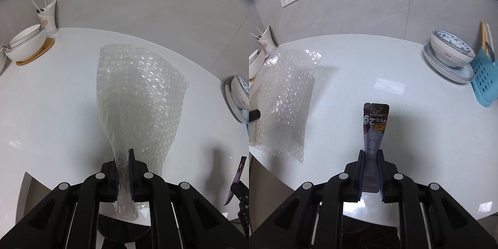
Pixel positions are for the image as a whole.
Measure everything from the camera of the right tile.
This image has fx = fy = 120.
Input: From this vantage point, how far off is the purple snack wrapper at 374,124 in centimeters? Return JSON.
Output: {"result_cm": 12.3}
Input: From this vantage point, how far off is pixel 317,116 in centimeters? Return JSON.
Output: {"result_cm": 23.8}
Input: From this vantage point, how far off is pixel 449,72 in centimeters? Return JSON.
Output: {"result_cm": 24.3}
